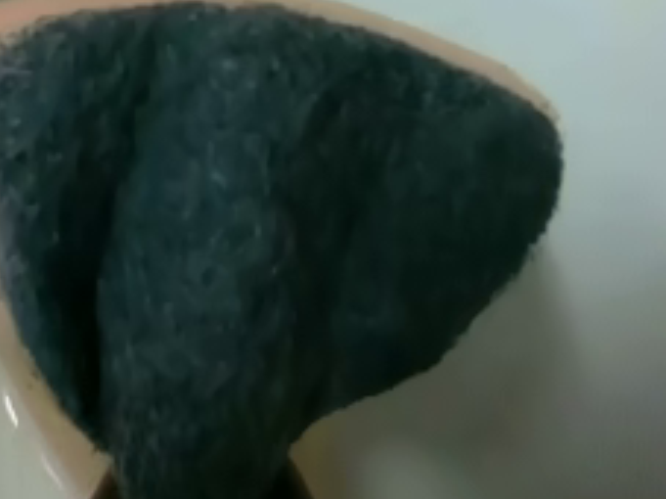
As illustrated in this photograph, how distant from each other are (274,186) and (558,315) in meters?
0.058

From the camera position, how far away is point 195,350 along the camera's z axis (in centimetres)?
7.6

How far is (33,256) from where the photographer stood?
77 millimetres

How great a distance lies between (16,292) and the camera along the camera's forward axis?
7.9cm

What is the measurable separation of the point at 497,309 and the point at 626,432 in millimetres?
23

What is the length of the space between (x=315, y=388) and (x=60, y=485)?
34mm

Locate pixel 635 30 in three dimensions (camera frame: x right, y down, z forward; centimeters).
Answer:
(3.9, -2.9, 12.9)

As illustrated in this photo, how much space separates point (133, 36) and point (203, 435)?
0.109 feet

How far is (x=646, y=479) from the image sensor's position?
12.7 centimetres

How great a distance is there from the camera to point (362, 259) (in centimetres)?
8.6

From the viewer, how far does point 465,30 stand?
0.401ft

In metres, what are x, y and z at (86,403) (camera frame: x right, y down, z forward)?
(-0.021, 0.013, 0.079)

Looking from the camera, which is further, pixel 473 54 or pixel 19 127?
pixel 473 54

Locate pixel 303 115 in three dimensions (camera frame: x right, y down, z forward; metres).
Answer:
(-0.003, -0.011, 0.080)

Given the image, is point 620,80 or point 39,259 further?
point 620,80

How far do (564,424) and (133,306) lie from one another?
6.6 cm

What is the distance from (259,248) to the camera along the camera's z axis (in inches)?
3.05

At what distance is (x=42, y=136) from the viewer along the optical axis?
76 mm

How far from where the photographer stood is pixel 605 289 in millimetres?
127

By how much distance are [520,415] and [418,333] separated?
0.034 metres
